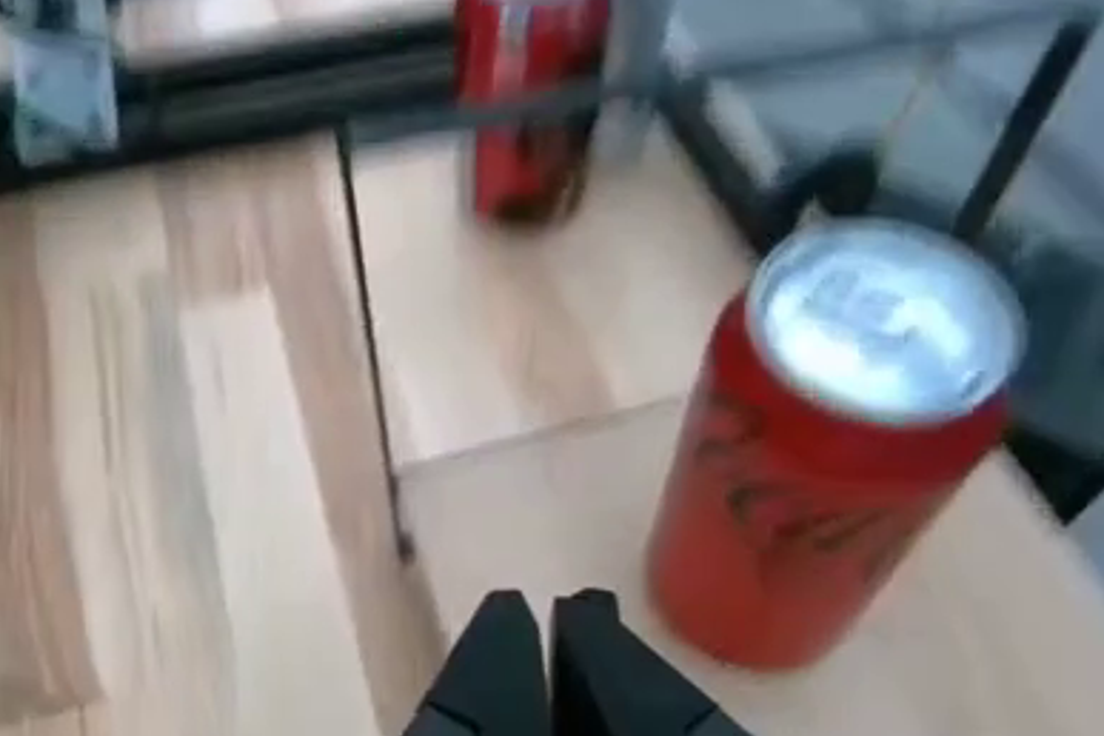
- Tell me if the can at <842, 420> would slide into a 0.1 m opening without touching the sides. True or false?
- True.
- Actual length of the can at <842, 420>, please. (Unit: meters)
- 0.131 m.
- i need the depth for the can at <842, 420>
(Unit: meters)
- 0.191 m.
